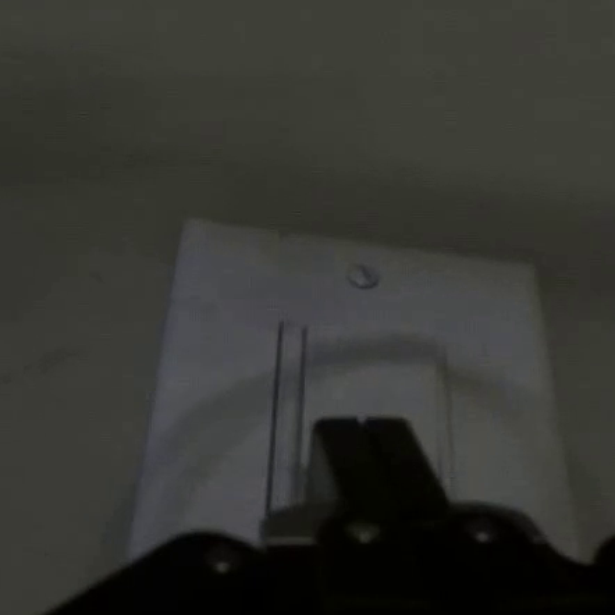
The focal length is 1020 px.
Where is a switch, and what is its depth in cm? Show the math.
Position in the image: (362, 374)
Edges: (155, 389), (553, 380)
Size in pixels = √((553 − 155)² + (389 − 380)²) = 398 px
Real size ≈ 8.5 cm
Distance = focal length × real size ÷ size in pixels = 1020 × 8.5 ÷ 398 = 21.8 cm
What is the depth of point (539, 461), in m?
0.203
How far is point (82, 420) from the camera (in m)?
0.202
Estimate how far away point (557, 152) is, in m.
0.264
